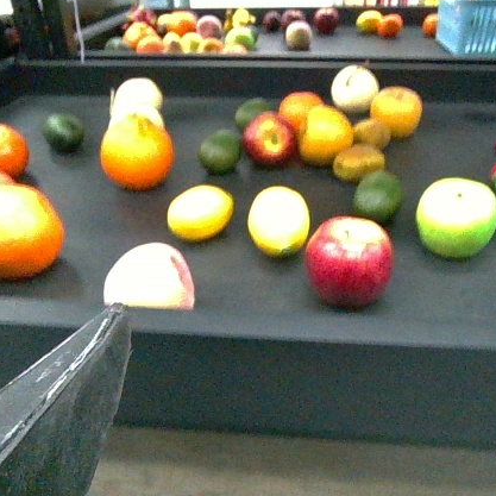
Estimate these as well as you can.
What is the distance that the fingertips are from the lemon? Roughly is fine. Close to 404 mm.
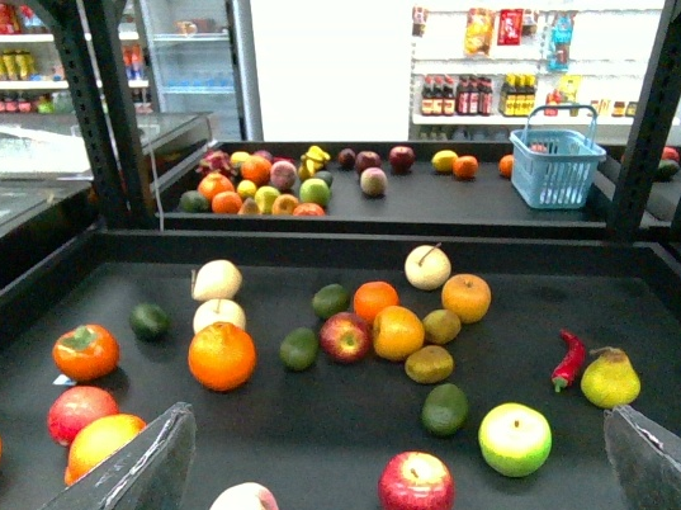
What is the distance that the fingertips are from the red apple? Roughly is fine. Close to 446 mm.
